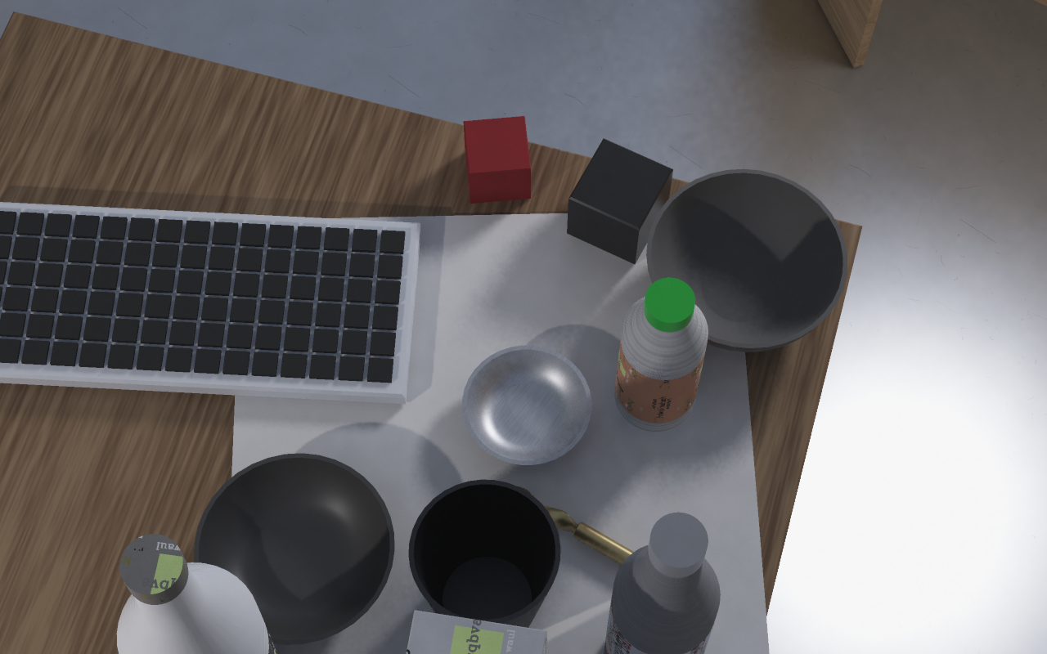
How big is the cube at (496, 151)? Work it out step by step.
True size ≈ 5.7 cm
Endpoints: (494, 119), (501, 200)
Size in pixels = √((501 − 494)² + (200 − 119)²) = 81 px
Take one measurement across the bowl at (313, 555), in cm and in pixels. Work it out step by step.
True size ≈ 12.2 cm
Endpoints: (234, 474), (367, 609)
Size in pixels = √((367 − 234)² + (609 − 474)²) = 190 px
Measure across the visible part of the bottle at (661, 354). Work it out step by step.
True size ≈ 5.2 cm
Endpoints: (619, 347), (703, 361)
Size in pixels = √((703 − 619)² + (361 − 347)²) = 85 px
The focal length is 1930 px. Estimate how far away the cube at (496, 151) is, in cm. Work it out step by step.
Depth = focal length × true size / size in pixels = 1930 × 5.7 / 81 = 135.8 cm
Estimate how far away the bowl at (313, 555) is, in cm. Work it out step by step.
Depth = focal length × true size / size in pixels = 1930 × 12.2 / 190 = 123.9 cm
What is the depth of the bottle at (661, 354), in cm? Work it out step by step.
Depth = focal length × true size / size in pixels = 1930 × 5.2 / 85 = 118.1 cm
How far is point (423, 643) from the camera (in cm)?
100.2
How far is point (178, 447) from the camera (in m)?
1.26
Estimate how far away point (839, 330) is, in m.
2.34
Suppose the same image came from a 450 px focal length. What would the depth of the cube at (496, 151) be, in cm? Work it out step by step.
Depth = focal length × true size / size in pixels = 450 × 5.7 / 81 = 31.7 cm
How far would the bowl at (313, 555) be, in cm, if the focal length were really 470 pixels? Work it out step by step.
Depth = focal length × true size / size in pixels = 470 × 12.2 / 190 = 30.2 cm
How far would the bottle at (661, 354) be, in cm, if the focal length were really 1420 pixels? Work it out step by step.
Depth = focal length × true size / size in pixels = 1420 × 5.2 / 85 = 86.9 cm
